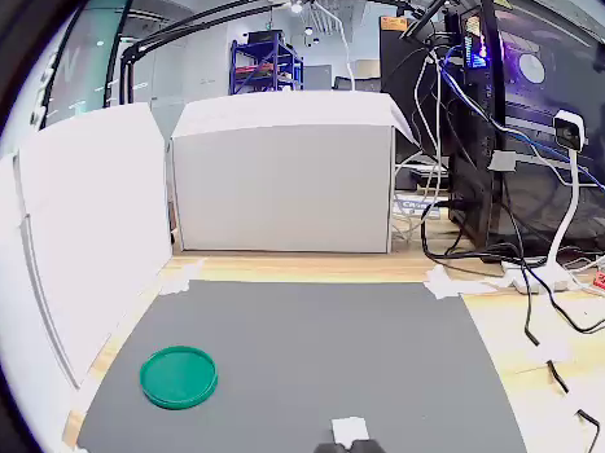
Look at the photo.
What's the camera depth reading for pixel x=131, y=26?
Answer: Around 96 inches.
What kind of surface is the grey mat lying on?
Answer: A light wooden tabletop
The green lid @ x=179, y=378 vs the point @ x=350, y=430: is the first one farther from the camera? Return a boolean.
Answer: True
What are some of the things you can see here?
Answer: A green round lid or dish, a small white square, a grey mat, white panels, cables and a black computer case
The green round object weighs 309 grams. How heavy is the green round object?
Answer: 309 grams
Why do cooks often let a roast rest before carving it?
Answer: Resting helps the meat hold on to its juices when it is cut.
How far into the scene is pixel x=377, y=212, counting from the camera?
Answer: Around 20 inches.
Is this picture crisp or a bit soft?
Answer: It is a bit soft and grainy, with some bright, washed-out areas.
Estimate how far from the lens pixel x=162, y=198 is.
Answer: Around 21 inches.
